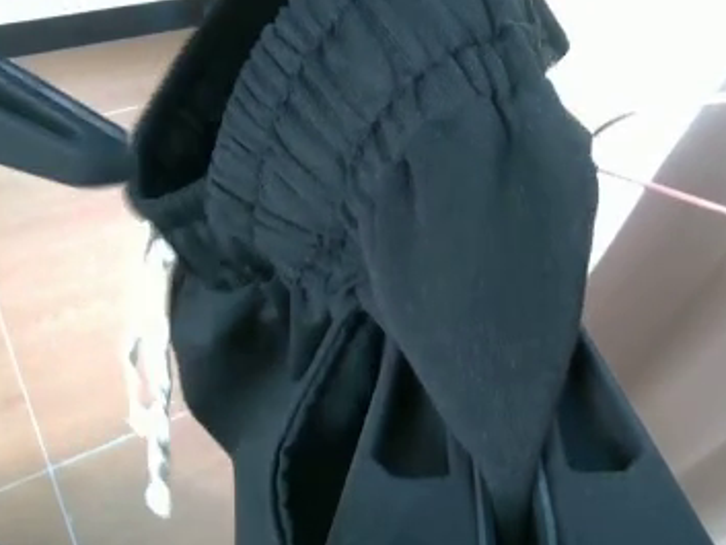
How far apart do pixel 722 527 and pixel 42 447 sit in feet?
3.520

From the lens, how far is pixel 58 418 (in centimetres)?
117.3

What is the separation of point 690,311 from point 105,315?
3.392ft

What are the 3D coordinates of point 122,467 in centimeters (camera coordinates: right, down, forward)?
(-40.6, 33.1, 114.5)

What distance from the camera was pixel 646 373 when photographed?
0.961 m

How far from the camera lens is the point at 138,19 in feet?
5.519

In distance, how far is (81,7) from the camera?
1563 millimetres

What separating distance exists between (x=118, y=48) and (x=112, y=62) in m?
0.057

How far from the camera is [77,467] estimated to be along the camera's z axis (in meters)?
1.135

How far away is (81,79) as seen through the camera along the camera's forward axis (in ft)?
5.233

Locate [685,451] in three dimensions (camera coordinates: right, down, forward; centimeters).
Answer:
(49.4, 27.5, 96.1)

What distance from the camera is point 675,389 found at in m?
0.879

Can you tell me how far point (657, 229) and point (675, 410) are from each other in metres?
0.277

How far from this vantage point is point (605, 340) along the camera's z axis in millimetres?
997

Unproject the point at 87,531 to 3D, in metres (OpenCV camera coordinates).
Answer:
(-0.438, 0.413, 1.077)

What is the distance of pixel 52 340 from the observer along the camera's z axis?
1.259 metres
